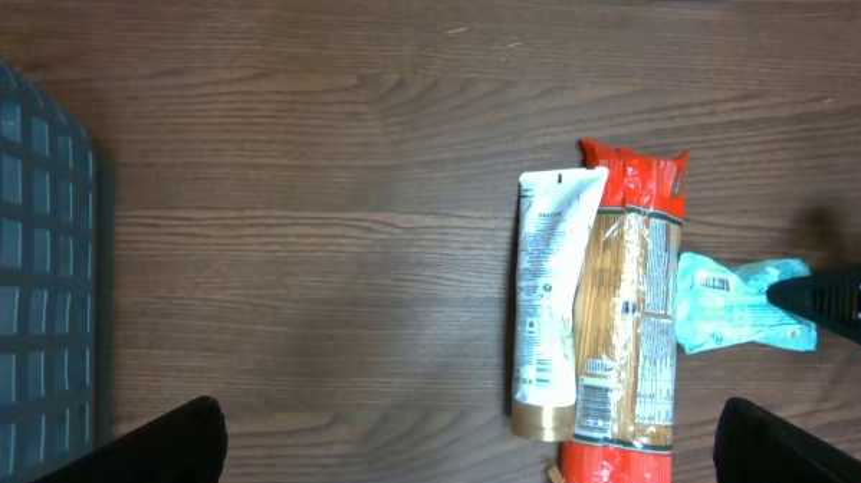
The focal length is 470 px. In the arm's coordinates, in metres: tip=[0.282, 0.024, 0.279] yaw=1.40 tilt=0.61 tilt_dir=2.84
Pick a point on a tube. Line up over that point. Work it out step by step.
Tube: pixel (561, 193)
Going straight down, the gripper lands at: (428, 353)
Gap right in the image ≈ 0.102 m
Gap up in the image ≈ 0.127 m
Image right, in the arm's axes = (cos(yaw), sin(yaw)) = (cos(1.40), sin(1.40)) = (0.170, 0.985)
Image up, in the arm's axes = (-sin(yaw), cos(yaw)) = (-0.985, 0.170)
Move = gap right × image right + gap up × image up = 0.102 × (0.170, 0.985) + 0.127 × (-0.985, 0.170) = (-0.108, 0.122) m
Goal = tip + move = (0.282, 0.024) + (-0.108, 0.122) = (0.174, 0.146) m
Distance to move = √((-0.108)² + 0.122²) = 0.163 m
Already lined up (within 0.02 m)? 0.163 ≥ 0.02, so no
